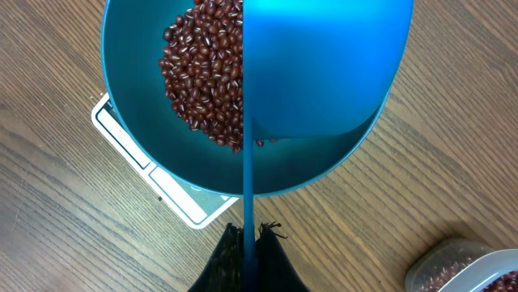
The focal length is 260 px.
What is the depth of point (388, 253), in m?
0.260
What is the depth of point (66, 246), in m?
0.274
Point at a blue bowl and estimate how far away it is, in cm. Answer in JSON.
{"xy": [294, 161], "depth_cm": 18.4}
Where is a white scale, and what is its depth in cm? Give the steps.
Location: (198, 206)
Edge pixels: (91, 114), (217, 215)
Apparent size = √((217 - 91)² + (215 - 114)²) = 161 px
Real size ≈ 15.0 cm
Depth = focal length · real size / apparent size = 260 · 15.0 / 161 = 24.2 cm
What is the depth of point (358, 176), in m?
0.253
